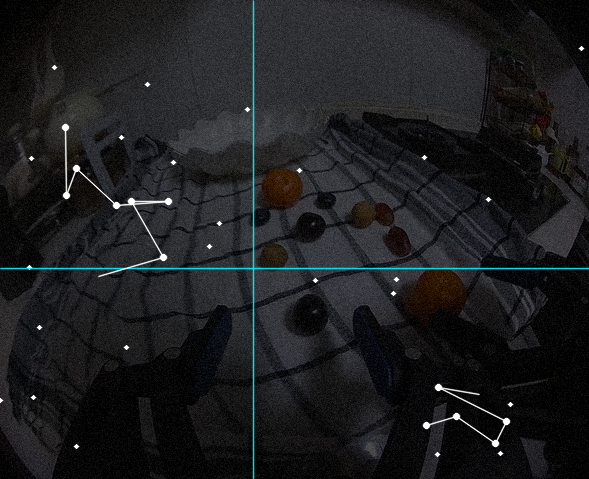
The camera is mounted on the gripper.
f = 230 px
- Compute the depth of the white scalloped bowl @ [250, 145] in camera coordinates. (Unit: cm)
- About 24.9 centimeters.
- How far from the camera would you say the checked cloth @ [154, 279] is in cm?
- About 19.6 centimeters.
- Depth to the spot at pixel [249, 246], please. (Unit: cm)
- About 21.9 centimeters.
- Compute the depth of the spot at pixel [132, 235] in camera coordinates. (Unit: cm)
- About 25.3 centimeters.
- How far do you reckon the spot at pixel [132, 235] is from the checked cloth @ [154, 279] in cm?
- About 11.2 centimeters.
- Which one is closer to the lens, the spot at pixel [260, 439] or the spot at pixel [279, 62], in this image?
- The spot at pixel [260, 439].
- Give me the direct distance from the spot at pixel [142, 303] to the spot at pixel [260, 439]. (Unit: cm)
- About 15.7 centimeters.
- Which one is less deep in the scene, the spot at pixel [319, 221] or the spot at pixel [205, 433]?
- The spot at pixel [205, 433].
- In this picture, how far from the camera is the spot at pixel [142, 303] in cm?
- About 17.6 centimeters.
